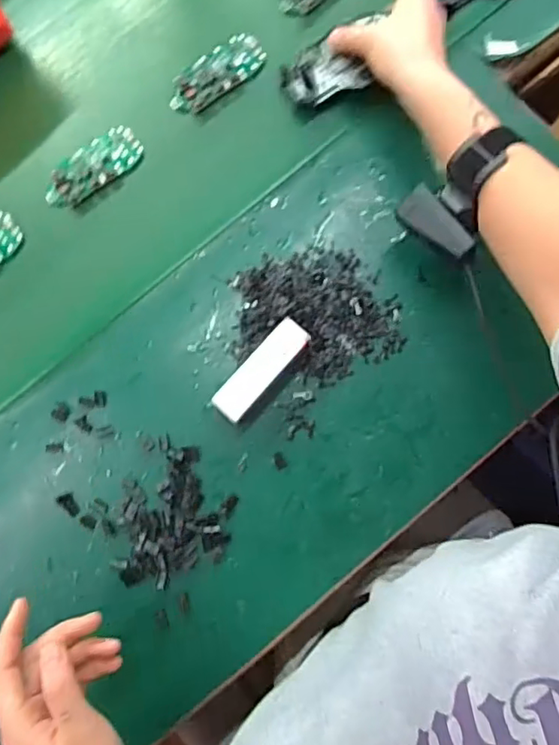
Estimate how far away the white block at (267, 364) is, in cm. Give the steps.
Edge pixels: (300, 326), (221, 414)
True span ≈ 10.1 cm
Span in the image = √((300 − 221)² + (414 − 326)²) = 118 px
Focal length ≈ 560 px
Distance from the camera = focal length × true span / span in the image = 560 × 10.1 / 118 = 47.9 cm
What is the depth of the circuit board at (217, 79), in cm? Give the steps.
Edge pixels: (170, 106), (261, 45)
True span ≈ 10.6 cm
Span in the image = √((261 − 170)² + (106 − 45)²) = 110 px
Distance from the camera = focal length × true span / span in the image = 560 × 10.6 / 110 = 54.0 cm
